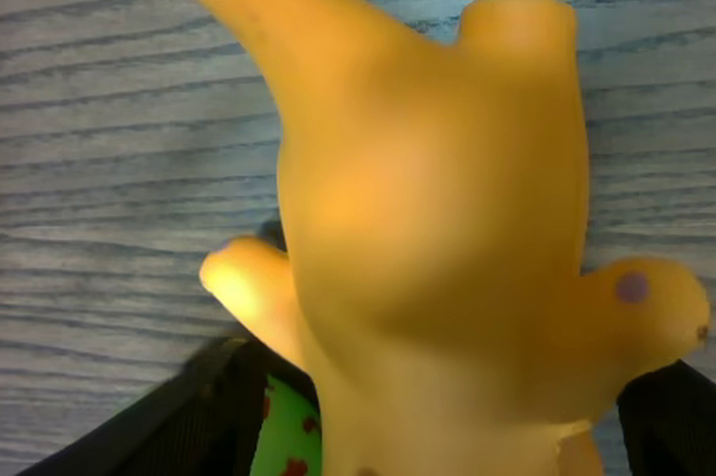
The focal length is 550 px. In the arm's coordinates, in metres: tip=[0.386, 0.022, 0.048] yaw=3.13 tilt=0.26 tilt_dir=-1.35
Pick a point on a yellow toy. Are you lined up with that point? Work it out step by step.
Yellow toy: pixel (438, 208)
Spot straight below the gripper: (431, 371)
Gap right in the image ~ 0.002 m
Gap up in the image ~ 0.031 m
Image right, in the arm's axes = (cos(yaw), sin(yaw)) = (cos(3.13), sin(3.13)) = (-1.000, 0.012)
Image up, in the arm's axes = (-sin(yaw), cos(yaw)) = (-0.012, -1.000)
Move = gap right * image right + gap up * image up = 0.002 * (-1.000, 0.012) + 0.031 * (-0.012, -1.000) = (-0.002, -0.031) m
Goal = tip + move = (0.386, 0.022) + (-0.002, -0.031) = (0.384, -0.009) m
Distance to move = sqrt((-0.002)**2 + (-0.031)**2) = 0.031 m
Lined up (within 0.02 m)? 0.031 >= 0.02, so no
